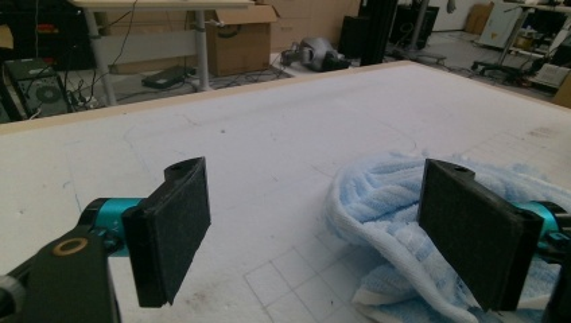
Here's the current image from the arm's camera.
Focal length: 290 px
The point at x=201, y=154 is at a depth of 0.3 m.
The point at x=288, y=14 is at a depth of 2.7 m.
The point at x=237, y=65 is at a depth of 2.4 m.
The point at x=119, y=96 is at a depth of 1.9 m.
